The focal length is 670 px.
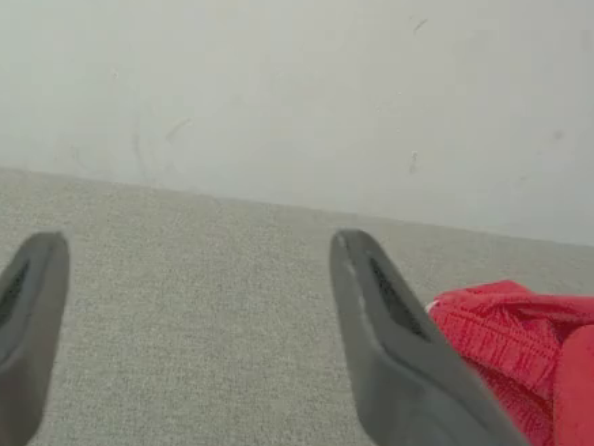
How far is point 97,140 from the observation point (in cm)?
61.7

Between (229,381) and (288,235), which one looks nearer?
(229,381)

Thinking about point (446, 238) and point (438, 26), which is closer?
point (446, 238)

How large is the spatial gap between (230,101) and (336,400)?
36.2 cm

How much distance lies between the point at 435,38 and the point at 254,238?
0.278 metres

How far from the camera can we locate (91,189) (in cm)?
45.6

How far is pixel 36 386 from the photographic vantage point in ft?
0.265

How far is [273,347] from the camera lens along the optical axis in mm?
330

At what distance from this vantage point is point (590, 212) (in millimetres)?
689

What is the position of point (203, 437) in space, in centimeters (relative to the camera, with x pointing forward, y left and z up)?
(27.4, 3.8, -8.4)

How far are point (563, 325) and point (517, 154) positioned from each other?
1.227ft

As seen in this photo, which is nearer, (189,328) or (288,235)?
(189,328)

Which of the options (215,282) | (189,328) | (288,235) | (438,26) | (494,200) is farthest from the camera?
(494,200)

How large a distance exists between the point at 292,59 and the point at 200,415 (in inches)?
14.99

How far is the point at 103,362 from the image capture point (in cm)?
30.1

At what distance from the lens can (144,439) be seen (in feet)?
0.878

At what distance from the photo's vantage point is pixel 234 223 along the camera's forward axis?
1.441 feet

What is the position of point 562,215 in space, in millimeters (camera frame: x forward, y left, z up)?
(689, -255, 9)

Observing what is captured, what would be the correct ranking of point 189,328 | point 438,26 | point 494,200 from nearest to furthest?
1. point 189,328
2. point 438,26
3. point 494,200

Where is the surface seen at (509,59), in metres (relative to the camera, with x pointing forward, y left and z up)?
(0.603, -0.184, 0.144)

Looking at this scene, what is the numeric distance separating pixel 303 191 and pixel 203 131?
0.375 feet

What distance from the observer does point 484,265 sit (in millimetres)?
449

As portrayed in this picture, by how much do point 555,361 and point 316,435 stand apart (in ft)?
0.329
